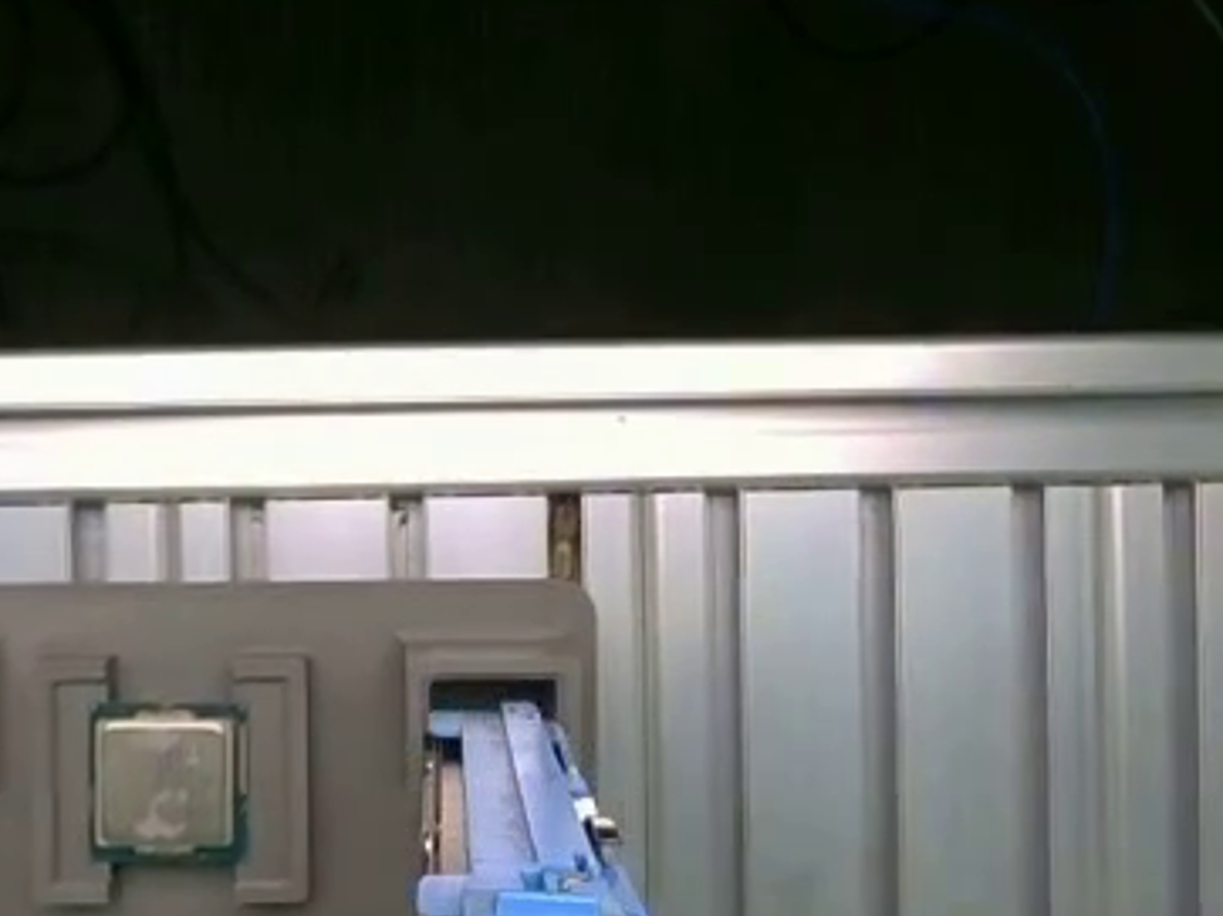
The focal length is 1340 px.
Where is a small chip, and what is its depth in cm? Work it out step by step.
Pixel: (163, 758)
Opposite edges: (167, 708), (167, 856)
Apparent size = 856 - 708 = 148 px
Actual size ≈ 3.5 cm
Distance = focal length · actual size / apparent size = 1340 · 3.5 / 148 = 31.7 cm
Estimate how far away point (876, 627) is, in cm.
34.2
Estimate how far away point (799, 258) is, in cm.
117.5
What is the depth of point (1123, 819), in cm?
34.4
